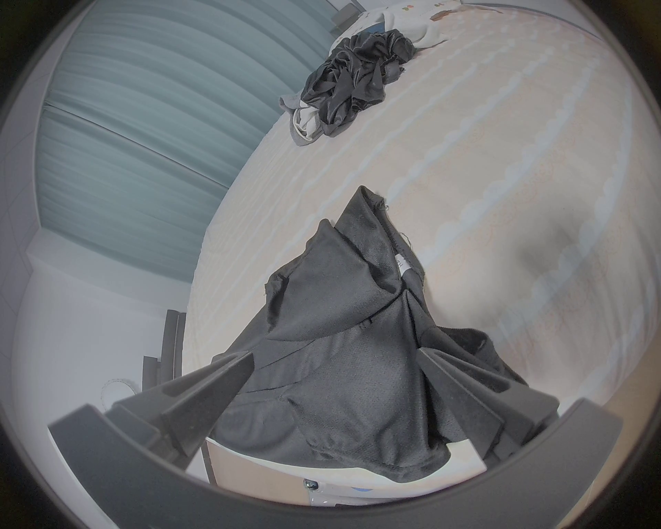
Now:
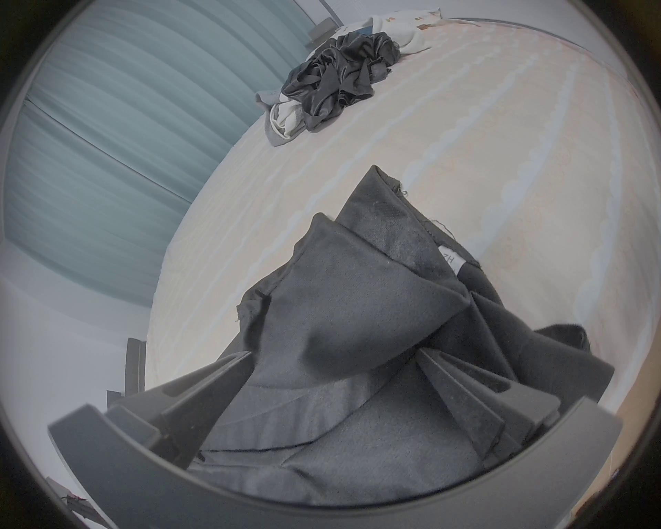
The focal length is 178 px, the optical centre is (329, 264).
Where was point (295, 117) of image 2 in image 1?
[315, 122]
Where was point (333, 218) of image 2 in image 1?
[333, 224]
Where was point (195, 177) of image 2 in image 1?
[230, 164]
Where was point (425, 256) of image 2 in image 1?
[384, 259]
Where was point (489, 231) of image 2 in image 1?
[440, 245]
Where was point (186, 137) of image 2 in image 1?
[219, 127]
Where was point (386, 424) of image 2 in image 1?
[344, 369]
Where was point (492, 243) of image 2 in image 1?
[439, 255]
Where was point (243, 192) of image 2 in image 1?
[273, 187]
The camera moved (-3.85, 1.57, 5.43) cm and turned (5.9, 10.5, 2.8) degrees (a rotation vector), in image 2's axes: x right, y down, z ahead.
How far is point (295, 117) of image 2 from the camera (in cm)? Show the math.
Same point in image 1: (315, 122)
Lens distortion: too large to triangulate
Estimated depth: about 27.3 cm
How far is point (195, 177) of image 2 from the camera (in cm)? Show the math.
Same point in image 1: (230, 164)
Lens distortion: too large to triangulate
Estimated depth: about 112.6 cm
